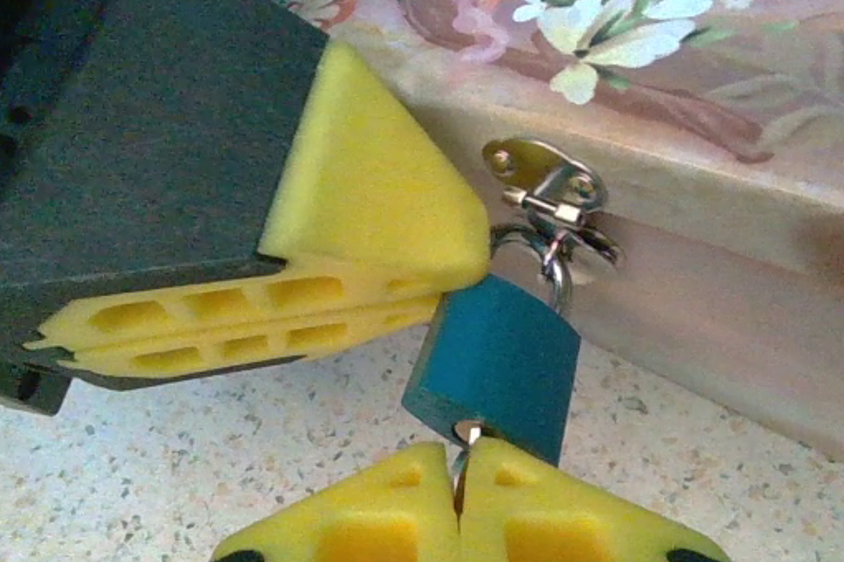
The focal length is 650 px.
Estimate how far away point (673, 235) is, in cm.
10.3
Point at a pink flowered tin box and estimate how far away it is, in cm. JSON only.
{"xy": [735, 22], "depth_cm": 9.8}
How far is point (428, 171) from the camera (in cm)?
9.9
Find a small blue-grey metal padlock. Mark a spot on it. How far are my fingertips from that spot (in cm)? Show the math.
Where the fingertips would meet: at (462, 480), depth ≈ 9.3 cm
Small blue-grey metal padlock: at (496, 361), depth ≈ 9.2 cm
Ahead = object depth - fingertip depth = 9.2 - 9.3 = -0.1 cm
Right of the fingertips ≈ 0.5 cm
Down from the fingertips ≈ -1.7 cm
Distance = √(ahead² + right² + down²) = √((-0.1)² + 0.5² + (-1.7)²) = 1.8 cm
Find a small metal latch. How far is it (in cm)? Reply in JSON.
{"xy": [552, 187], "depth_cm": 10.6}
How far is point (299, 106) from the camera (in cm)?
8.7
